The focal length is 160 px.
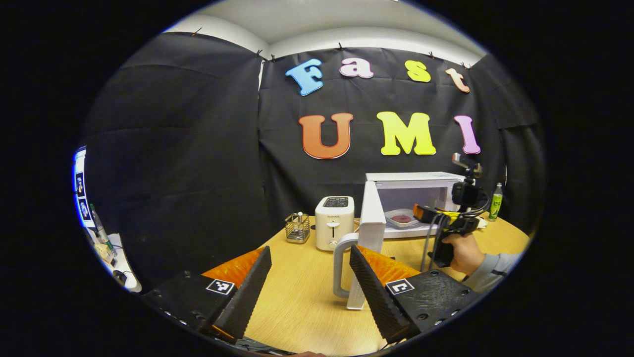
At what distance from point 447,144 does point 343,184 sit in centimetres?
72.4

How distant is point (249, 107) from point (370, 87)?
0.794 m

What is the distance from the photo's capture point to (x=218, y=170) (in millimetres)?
735

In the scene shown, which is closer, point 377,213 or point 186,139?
point 377,213

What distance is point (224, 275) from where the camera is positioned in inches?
3.07

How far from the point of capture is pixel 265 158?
3.164ft

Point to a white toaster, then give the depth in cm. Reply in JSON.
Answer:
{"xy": [335, 221], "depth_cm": 44.9}

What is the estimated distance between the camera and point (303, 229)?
21.03 inches

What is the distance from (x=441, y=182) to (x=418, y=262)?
0.983ft

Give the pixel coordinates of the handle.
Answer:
(340, 265)

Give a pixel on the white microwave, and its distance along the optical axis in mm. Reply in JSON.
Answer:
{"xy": [421, 186], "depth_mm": 432}

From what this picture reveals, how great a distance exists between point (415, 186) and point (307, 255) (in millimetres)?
425

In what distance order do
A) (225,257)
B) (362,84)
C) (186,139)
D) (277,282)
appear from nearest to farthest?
1. (277,282)
2. (186,139)
3. (225,257)
4. (362,84)

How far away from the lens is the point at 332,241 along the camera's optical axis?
453 mm

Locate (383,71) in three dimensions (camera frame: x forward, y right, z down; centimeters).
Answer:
(75.6, 45.8, -84.1)

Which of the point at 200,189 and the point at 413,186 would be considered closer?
the point at 413,186

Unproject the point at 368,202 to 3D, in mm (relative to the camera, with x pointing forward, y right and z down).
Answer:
(242, 85, 40)

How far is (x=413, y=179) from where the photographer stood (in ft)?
1.459

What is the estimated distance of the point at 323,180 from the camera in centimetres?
90.4

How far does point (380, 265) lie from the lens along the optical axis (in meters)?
0.101

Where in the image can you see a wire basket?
(297, 227)
